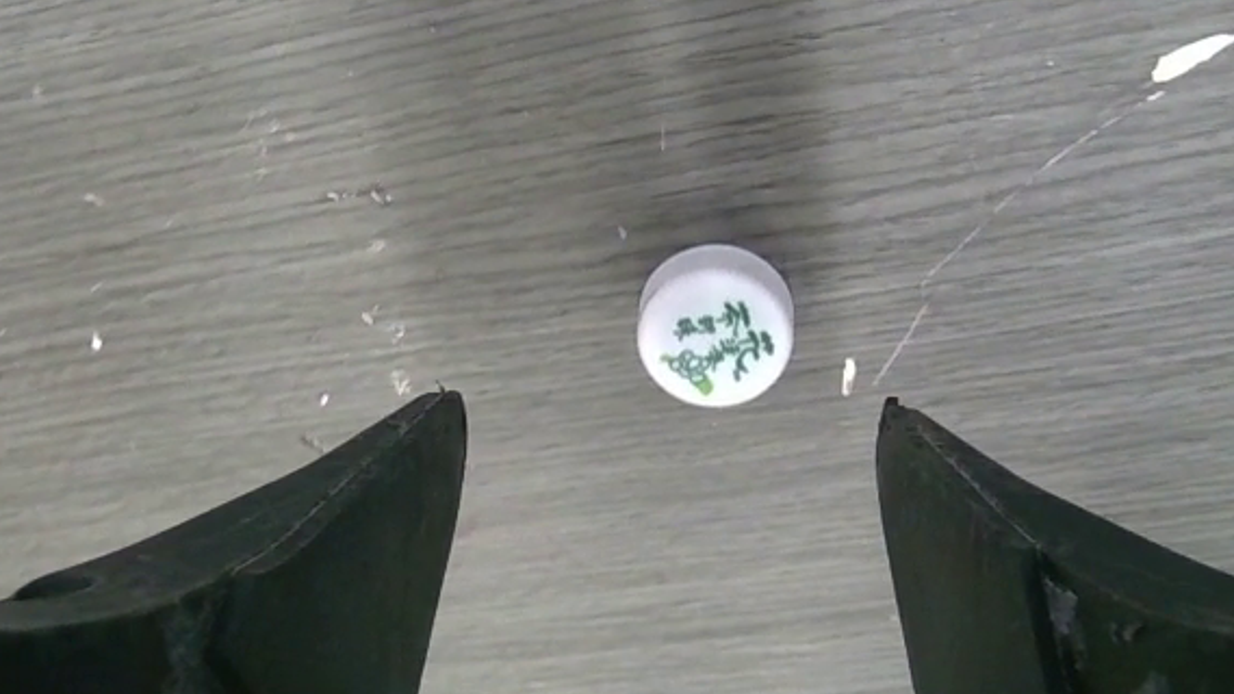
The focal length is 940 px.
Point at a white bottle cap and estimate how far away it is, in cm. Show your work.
Pixel: (714, 298)
Endpoints: (715, 246), (715, 406)
Apparent size = 406 − 246 = 160 px
Real size ≈ 3.1 cm
Distance from the camera = focal length × real size / apparent size = 940 × 3.1 / 160 = 18.2 cm
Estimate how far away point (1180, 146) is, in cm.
16.7
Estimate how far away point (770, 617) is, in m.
0.220
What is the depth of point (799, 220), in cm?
17.8
